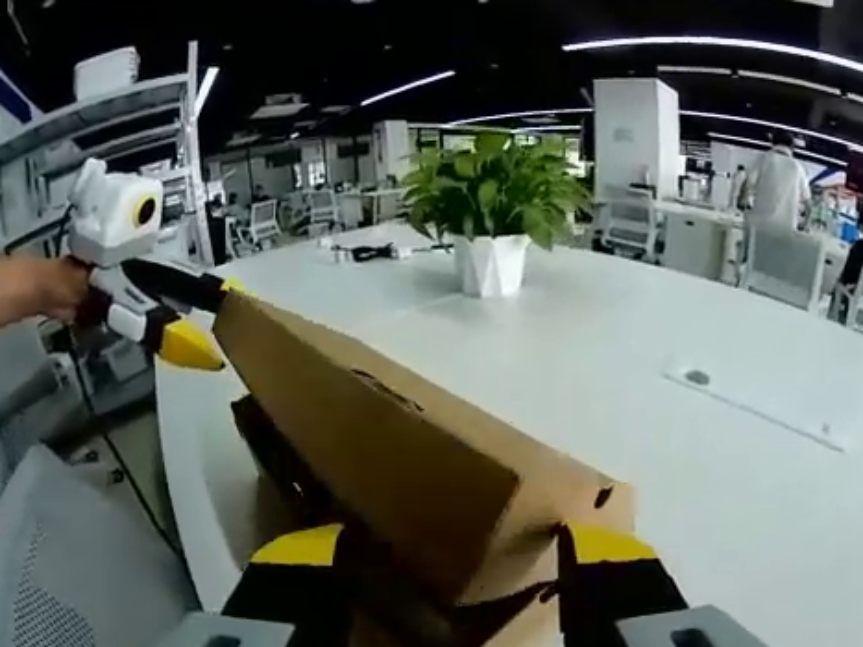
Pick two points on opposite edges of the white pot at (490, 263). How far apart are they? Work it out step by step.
Actual span ~ 13.6 cm
Edge pixels: (458, 267), (524, 265)
Apparent span = sqrt((524 - 458)**2 + (267 - 265)**2) = 66 px
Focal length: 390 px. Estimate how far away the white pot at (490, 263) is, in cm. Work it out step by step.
Distance = focal length * actual span / apparent span = 390 * 13.6 / 66 = 80.4 cm
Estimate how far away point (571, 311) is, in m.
0.699
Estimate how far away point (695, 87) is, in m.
3.921
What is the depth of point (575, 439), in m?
0.388
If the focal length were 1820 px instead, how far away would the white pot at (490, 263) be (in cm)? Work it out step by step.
Distance = focal length * actual span / apparent span = 1820 * 13.6 / 66 = 375.0 cm
